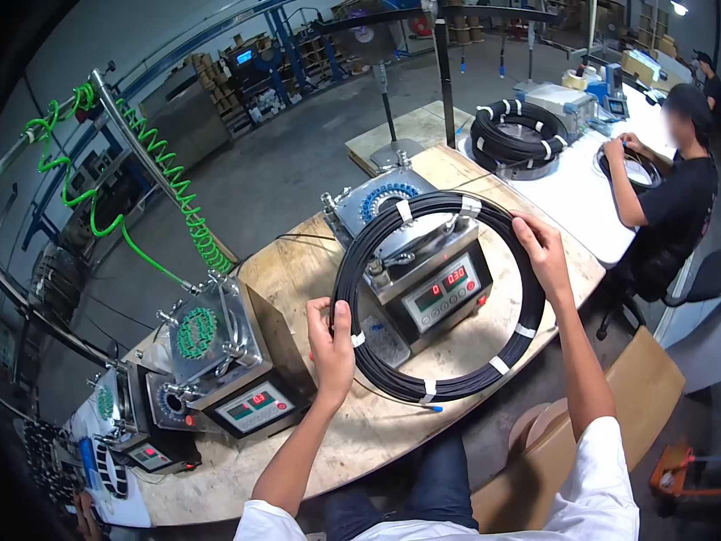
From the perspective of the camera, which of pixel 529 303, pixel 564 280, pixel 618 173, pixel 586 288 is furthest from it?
pixel 618 173

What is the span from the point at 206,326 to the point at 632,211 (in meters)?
1.126

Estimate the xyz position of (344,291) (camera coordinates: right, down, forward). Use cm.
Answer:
(-2.2, 2.7, 36.4)

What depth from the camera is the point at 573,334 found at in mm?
291

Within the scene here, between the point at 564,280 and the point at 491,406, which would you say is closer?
the point at 564,280

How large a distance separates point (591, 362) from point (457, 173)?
0.720 metres

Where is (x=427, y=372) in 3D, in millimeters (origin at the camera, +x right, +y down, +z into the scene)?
(142, 226, 568)

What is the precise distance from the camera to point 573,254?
0.579 metres

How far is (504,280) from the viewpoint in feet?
2.020

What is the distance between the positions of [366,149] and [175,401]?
2.124m

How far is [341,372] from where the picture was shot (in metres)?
0.348

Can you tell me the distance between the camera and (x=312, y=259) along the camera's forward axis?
822mm

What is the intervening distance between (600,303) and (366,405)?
4.235 feet

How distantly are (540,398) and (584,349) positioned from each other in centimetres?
103.4

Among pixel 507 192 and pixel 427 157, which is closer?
pixel 507 192

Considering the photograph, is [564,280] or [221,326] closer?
[564,280]

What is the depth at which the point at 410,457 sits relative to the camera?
37.18 inches

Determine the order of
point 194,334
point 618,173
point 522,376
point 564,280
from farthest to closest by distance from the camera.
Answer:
1. point 522,376
2. point 618,173
3. point 194,334
4. point 564,280

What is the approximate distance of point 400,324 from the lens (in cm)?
49.4

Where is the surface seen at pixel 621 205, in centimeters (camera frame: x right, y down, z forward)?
(80.4, -19.0, 55.3)

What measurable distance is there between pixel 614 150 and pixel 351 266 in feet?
3.468

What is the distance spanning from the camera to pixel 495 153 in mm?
759

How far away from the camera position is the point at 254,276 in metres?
0.867
